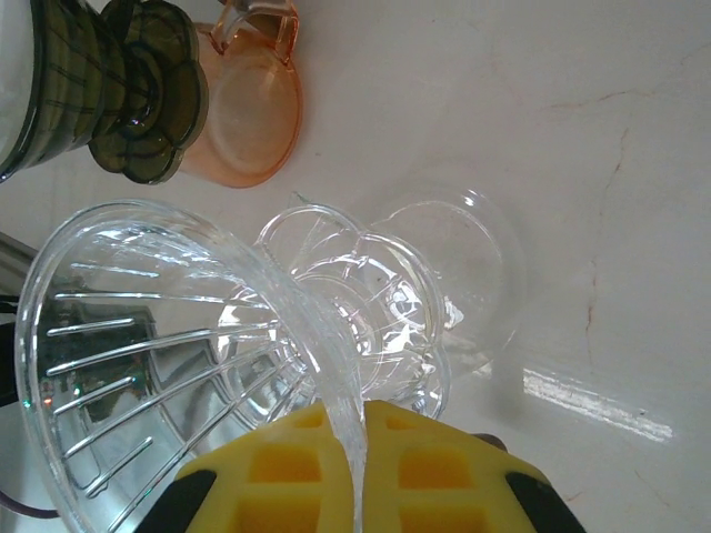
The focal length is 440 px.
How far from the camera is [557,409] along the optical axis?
0.241 metres

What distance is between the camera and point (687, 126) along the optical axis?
0.196m

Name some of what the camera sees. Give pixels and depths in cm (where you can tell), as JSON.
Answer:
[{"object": "table", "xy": [601, 402], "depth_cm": 23.0}, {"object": "glass dripper", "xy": [144, 323]}]

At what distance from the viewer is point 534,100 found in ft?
0.735

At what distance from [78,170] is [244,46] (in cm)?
27.0

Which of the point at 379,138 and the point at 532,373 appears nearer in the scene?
the point at 532,373

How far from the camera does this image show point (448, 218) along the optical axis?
0.254m

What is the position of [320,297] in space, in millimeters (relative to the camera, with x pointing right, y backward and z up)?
(-22, -296, -21)

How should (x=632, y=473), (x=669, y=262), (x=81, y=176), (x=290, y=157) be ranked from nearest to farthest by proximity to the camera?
(x=669, y=262) < (x=632, y=473) < (x=290, y=157) < (x=81, y=176)

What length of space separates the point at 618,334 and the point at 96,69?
27.0 centimetres

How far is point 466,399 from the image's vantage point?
0.872ft

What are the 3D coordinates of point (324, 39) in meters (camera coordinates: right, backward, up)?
(-0.018, -0.275, 0.144)

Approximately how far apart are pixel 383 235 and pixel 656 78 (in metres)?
0.158

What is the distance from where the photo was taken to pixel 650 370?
217mm

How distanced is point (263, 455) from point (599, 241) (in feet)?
0.684

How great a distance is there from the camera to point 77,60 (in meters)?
0.162

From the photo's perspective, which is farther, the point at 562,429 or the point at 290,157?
the point at 290,157

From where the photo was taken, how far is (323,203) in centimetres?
29.2
